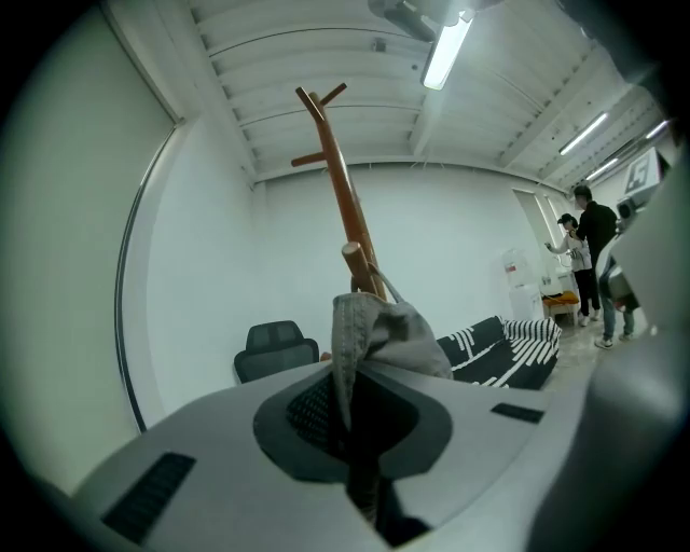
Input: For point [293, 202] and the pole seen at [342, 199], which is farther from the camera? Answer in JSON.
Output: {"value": "point [293, 202]"}
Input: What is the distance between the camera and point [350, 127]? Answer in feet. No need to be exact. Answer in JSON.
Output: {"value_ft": 5}
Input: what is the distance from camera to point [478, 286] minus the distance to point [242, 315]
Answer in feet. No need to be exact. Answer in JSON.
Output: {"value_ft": 2}
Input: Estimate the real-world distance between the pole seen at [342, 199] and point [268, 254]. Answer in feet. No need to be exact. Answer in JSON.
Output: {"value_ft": 6}
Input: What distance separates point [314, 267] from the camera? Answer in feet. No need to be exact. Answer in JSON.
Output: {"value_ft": 6}
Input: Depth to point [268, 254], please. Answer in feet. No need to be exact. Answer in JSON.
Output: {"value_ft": 6}
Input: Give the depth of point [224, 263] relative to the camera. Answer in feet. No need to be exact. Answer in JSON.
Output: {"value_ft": 3}
